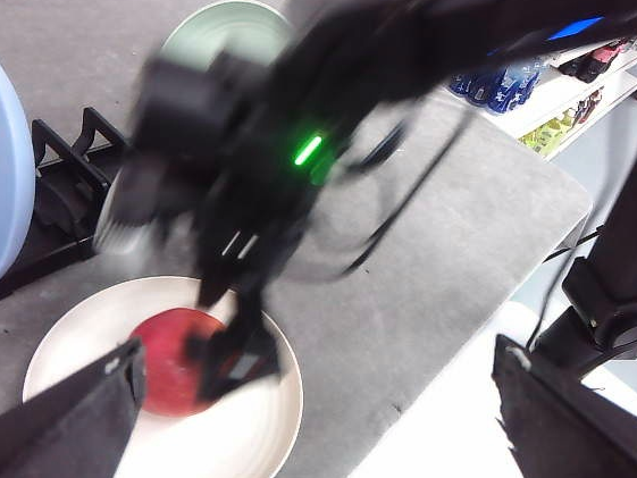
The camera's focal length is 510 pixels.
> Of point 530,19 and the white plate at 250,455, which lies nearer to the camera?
point 530,19
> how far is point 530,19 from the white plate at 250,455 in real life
0.343 m
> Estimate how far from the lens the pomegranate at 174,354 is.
0.370 m
